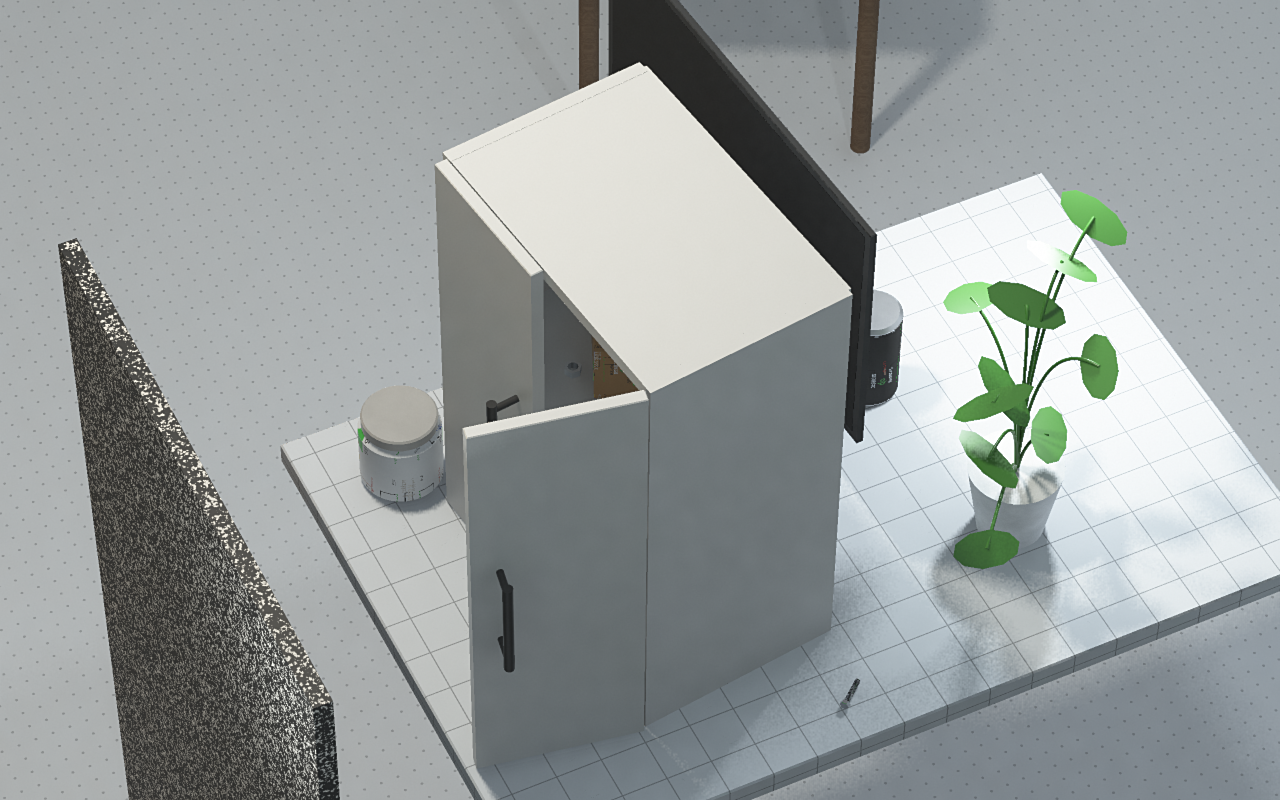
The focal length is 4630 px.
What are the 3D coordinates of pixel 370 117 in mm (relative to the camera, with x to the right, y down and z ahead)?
(-379, -398, 6510)

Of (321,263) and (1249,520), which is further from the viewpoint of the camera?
(321,263)

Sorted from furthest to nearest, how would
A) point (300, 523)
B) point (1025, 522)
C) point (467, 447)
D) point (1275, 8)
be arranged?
1. point (1275, 8)
2. point (300, 523)
3. point (1025, 522)
4. point (467, 447)

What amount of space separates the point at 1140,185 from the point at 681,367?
2.205m

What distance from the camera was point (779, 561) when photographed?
4657mm

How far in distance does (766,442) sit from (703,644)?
0.281 m

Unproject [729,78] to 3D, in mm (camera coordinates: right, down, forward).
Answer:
(91, -326, 4692)

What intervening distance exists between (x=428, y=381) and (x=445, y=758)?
0.626 metres

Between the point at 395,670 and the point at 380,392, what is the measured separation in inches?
41.26

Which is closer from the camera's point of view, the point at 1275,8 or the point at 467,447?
the point at 467,447

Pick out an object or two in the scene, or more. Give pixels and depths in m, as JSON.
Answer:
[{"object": "jar", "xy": [400, 443], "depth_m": 4.840}]

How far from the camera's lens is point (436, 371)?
620.1 centimetres

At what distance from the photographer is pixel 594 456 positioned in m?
4.363

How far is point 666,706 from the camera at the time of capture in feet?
15.481

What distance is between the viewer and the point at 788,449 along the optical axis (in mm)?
4528

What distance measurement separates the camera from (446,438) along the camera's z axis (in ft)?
15.842

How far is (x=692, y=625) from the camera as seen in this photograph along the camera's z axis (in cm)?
464.3

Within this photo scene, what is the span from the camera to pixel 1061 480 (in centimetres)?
481.9
